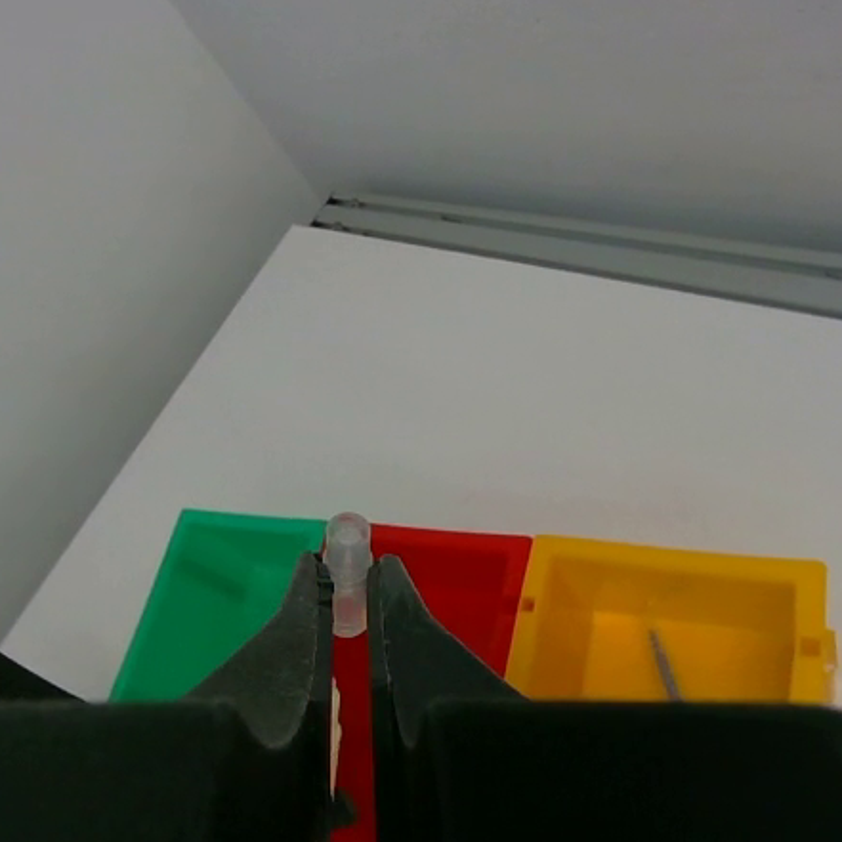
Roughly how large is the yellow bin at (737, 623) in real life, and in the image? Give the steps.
Physical size ≈ 11.7 cm
Opposite edges: (518, 616), (825, 626)
Size in the image = √((825 − 518)² + (626 − 616)²) = 307 px
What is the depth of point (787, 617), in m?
0.318
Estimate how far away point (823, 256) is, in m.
0.453
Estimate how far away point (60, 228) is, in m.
0.681
